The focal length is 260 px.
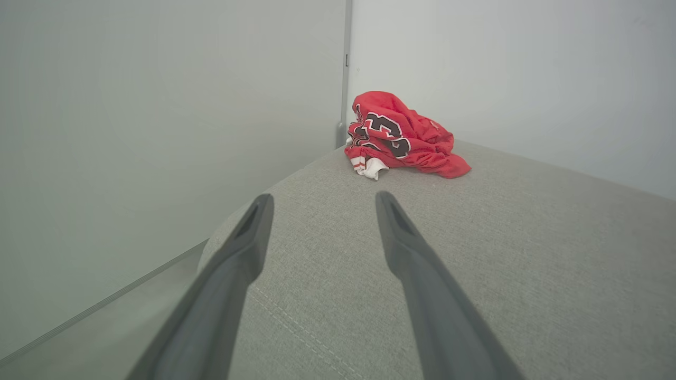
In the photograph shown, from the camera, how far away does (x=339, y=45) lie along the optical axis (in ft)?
2.616

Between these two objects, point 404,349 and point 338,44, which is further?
point 338,44

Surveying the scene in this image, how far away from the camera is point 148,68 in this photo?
435 millimetres

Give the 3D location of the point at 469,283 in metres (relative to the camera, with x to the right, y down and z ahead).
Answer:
(0.124, 0.094, 0.235)

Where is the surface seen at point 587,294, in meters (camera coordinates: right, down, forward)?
(0.226, 0.102, 0.218)

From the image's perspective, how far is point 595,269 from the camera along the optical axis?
0.238m

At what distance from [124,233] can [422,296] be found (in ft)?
2.010

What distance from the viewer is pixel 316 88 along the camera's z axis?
78.4 centimetres

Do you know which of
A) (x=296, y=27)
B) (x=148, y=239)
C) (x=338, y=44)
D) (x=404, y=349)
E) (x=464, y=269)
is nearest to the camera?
(x=404, y=349)

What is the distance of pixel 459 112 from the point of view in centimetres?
70.8

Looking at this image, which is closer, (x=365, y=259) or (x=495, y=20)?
(x=365, y=259)

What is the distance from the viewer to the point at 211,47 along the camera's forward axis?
1.661 feet

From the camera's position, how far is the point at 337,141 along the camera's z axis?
0.963 meters

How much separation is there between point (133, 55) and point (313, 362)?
51.9 centimetres

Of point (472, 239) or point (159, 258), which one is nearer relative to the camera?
point (472, 239)

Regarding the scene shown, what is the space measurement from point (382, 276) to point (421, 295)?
19.5 centimetres

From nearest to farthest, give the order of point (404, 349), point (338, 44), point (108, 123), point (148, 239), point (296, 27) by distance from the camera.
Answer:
point (404, 349) → point (108, 123) → point (148, 239) → point (296, 27) → point (338, 44)

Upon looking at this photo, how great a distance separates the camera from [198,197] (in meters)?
0.591

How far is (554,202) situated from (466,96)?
44.2 cm

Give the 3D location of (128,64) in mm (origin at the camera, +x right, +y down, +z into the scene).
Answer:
(-342, -194, 411)

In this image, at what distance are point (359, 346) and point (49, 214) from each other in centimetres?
51.9

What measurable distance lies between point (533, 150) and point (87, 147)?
93.0 cm

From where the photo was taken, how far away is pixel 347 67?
0.864 m
